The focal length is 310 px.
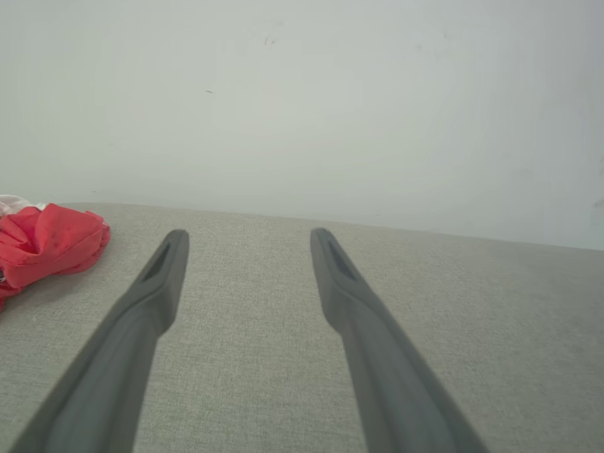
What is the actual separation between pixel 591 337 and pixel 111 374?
0.431 m

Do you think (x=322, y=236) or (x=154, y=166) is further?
(x=154, y=166)

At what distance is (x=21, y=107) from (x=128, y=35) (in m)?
0.282

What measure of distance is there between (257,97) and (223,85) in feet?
0.220

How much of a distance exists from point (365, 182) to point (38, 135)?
0.700 meters

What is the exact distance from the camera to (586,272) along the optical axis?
0.459 meters

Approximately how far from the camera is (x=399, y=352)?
0.066 meters

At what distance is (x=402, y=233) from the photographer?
19.34 inches

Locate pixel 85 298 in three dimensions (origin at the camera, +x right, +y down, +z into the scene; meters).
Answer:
(-0.207, 0.070, 0.269)

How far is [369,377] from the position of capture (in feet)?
0.211

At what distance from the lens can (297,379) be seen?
9.38 inches

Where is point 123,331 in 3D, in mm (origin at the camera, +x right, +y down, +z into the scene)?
(-40, 23, 64)

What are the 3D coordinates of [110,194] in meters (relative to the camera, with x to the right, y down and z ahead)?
(-0.433, -0.073, 0.640)

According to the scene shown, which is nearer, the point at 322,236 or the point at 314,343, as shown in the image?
the point at 322,236

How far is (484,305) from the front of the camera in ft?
1.150

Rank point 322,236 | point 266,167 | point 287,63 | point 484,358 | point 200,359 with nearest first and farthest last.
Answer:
point 322,236, point 200,359, point 484,358, point 287,63, point 266,167

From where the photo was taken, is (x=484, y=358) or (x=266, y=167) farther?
(x=266, y=167)

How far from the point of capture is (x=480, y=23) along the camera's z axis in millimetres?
541

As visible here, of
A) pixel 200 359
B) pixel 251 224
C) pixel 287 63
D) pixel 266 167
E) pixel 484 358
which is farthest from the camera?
pixel 266 167

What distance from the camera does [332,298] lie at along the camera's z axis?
0.085m

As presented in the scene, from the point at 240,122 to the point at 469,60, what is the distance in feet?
1.395

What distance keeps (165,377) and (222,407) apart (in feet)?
0.161

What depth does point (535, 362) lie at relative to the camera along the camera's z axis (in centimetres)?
29.1
